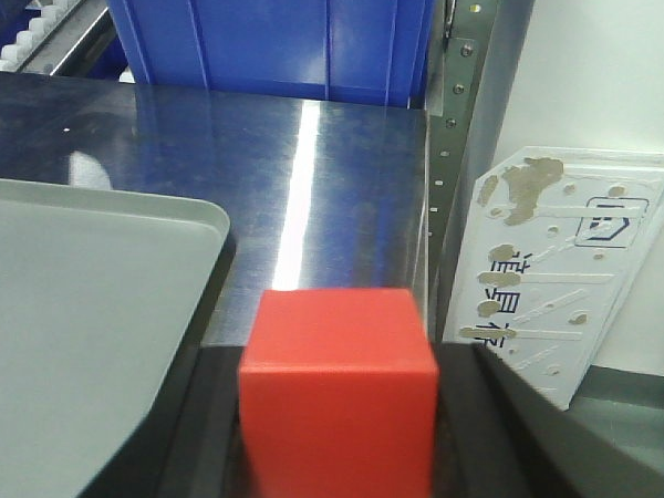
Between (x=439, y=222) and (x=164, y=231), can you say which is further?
(x=439, y=222)

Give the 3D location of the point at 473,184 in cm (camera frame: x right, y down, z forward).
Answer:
(22.0, -10.2, 85.3)

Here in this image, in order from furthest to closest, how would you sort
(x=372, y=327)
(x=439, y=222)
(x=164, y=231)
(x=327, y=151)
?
1. (x=439, y=222)
2. (x=327, y=151)
3. (x=164, y=231)
4. (x=372, y=327)

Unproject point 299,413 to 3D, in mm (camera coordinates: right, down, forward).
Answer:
(-5, 26, 88)

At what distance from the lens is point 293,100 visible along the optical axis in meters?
0.577

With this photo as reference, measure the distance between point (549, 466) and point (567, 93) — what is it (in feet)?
2.550

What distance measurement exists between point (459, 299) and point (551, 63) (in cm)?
43.0

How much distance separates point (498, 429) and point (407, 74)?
1.711 feet

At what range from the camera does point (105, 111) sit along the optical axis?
1.805 ft

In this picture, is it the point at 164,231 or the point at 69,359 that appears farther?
the point at 164,231

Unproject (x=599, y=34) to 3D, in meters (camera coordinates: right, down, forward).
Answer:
(0.340, -0.273, 0.693)

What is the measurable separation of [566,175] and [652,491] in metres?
0.827

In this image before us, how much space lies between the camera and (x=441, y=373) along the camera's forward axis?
0.094m

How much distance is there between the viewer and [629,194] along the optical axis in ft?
2.725

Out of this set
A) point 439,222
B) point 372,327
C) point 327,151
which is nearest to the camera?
point 372,327

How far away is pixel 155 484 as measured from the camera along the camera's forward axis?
7.4 cm

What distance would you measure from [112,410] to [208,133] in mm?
298

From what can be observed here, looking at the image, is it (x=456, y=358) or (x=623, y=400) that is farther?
(x=623, y=400)

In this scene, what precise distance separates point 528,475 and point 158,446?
0.171 ft

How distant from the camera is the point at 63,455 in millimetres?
283

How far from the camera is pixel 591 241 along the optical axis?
0.885 meters

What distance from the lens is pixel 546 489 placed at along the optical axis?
70mm

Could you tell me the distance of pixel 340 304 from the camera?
10.4 centimetres
